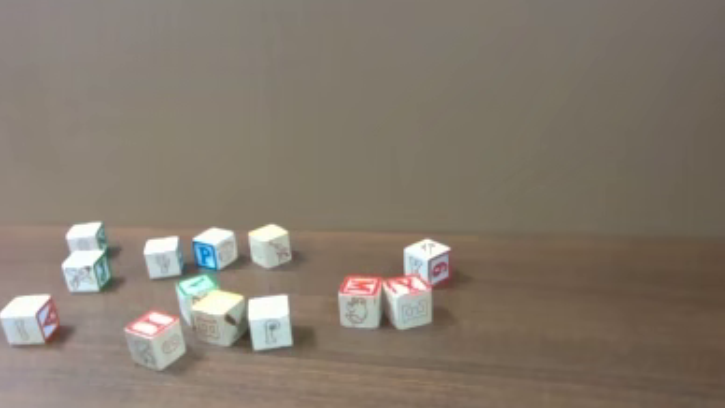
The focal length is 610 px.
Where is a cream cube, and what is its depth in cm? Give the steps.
Position in the image: (28, 317)
Opposite edges: (26, 295), (31, 344)
Apparent span = √((31 - 26)² + (344 - 295)²) = 49 px
Real span ≈ 3.9 cm
Depth = focal length · real span / apparent span = 610 · 3.9 / 49 = 48.6 cm
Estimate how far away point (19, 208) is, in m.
0.738
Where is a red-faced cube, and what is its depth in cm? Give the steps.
Position in the image: (154, 330)
Opposite edges: (147, 314), (163, 368)
Apparent span = √((163 - 147)² + (368 - 314)²) = 56 px
Real span ≈ 4.1 cm
Depth = focal length · real span / apparent span = 610 · 4.1 / 56 = 44.7 cm
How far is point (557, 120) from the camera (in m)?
0.567
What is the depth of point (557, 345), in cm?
43.8
